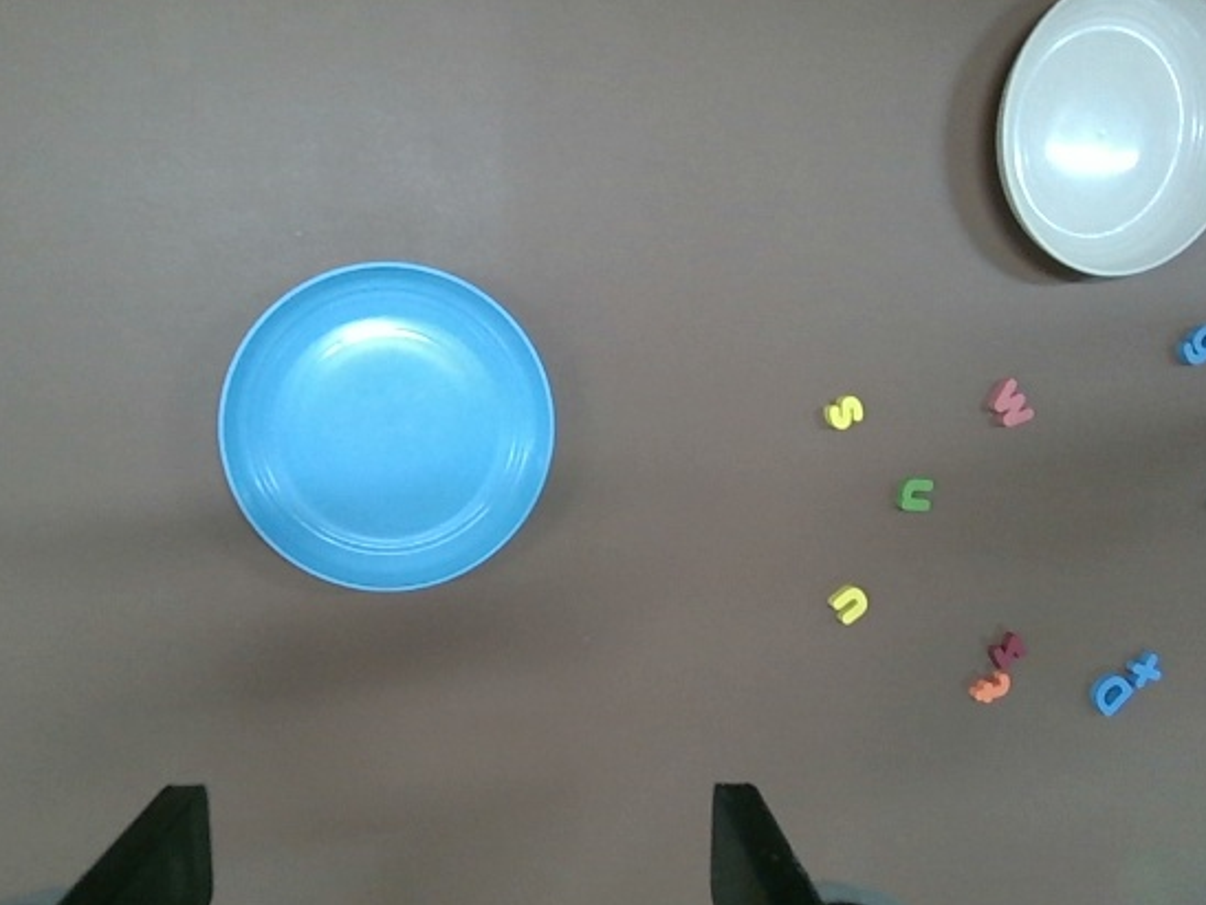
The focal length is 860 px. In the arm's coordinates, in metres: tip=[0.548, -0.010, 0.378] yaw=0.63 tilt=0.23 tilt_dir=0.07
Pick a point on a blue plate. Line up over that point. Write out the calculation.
Blue plate: pixel (388, 428)
Going straight down, the gripper lands at: (384, 458)
Offset right in the image ≈ 0.003 m
Offset up in the image ≈ 0.018 m
Image right, in the arm's axes = (cos(yaw), sin(yaw)) = (cos(0.63), sin(0.63)) = (0.808, 0.589)
Image up, in the arm's axes = (-sin(yaw), cos(yaw)) = (-0.589, 0.808)
Move = offset right × image right + offset up × image up = 0.003 × (0.808, 0.589) + 0.018 × (-0.589, 0.808) = (-0.008, 0.016) m
New position = tip + move = (0.548, -0.010) + (-0.008, 0.016) = (0.540, 0.006) m
Length of the move = √((-0.008)² + 0.016²) = 0.018 m
Lined up to begin with (within 0.02 m)? 0.018 < 0.02, so yes
